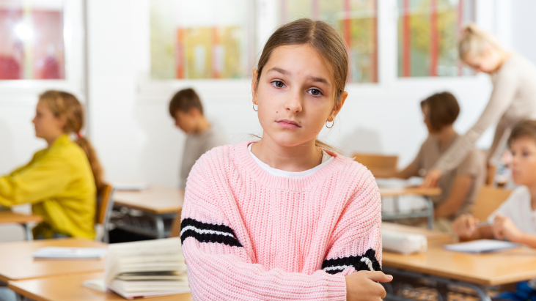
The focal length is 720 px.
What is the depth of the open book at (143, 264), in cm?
189.6
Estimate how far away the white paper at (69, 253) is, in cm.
239.8
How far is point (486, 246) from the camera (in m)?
2.572
